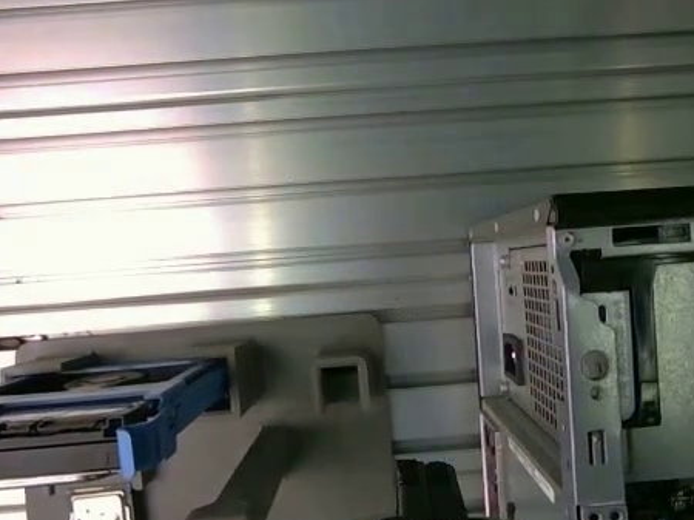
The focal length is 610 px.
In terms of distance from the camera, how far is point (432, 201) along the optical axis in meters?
0.371

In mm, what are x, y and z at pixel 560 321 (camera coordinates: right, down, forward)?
(71, 20, 198)

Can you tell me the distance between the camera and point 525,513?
271mm

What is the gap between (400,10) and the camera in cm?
37.3

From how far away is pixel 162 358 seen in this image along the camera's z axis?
36.9 cm

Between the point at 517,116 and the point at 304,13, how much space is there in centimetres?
14.6

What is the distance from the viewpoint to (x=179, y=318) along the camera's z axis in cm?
37.7

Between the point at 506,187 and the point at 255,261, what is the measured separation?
0.160 metres

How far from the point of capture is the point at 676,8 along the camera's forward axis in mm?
367

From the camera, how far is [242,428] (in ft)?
1.207

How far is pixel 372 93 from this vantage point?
374 mm

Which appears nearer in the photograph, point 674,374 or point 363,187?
point 674,374

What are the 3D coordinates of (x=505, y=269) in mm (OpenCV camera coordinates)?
(89, 5, 340)

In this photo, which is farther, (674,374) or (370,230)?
(370,230)

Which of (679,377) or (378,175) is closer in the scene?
(679,377)

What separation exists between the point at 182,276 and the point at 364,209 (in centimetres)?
11.8

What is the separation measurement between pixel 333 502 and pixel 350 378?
3.11 inches

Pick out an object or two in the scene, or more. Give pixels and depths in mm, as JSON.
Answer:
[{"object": "disk", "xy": [59, 418], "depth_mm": 225}]
